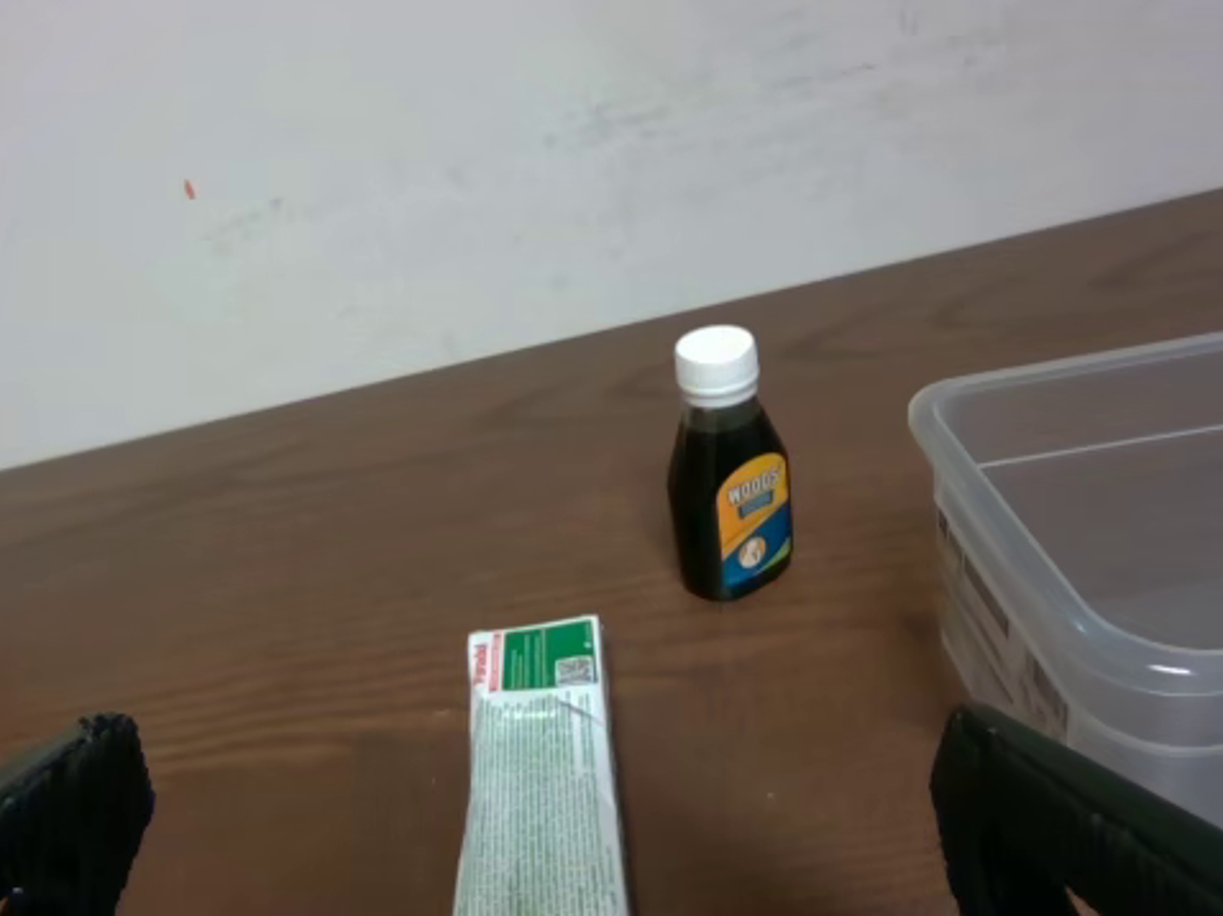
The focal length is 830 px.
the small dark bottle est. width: 4 centimeters
